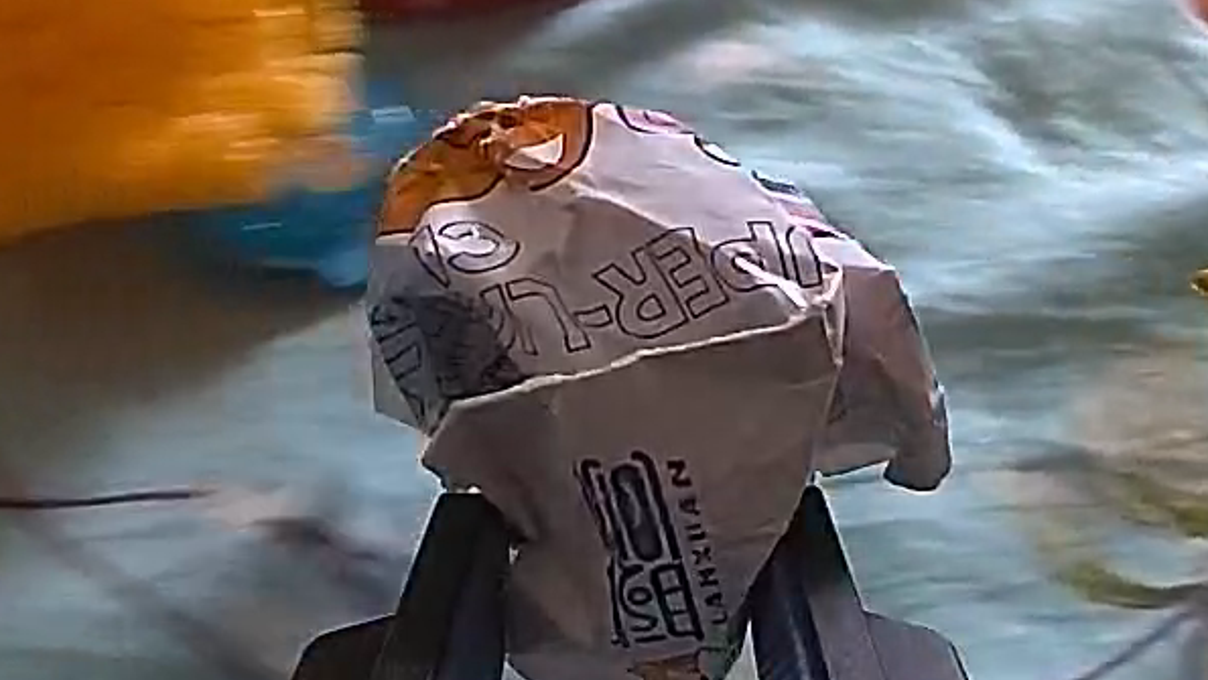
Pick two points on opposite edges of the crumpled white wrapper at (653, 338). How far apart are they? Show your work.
Actual size ≈ 3.9 cm
Endpoints: (488, 502), (800, 193)
Apparent size = sqrt((800 - 488)^2 + (502 - 193)^2) = 439 px
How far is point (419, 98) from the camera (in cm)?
20.8
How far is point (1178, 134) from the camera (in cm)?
24.2
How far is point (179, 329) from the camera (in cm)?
16.9
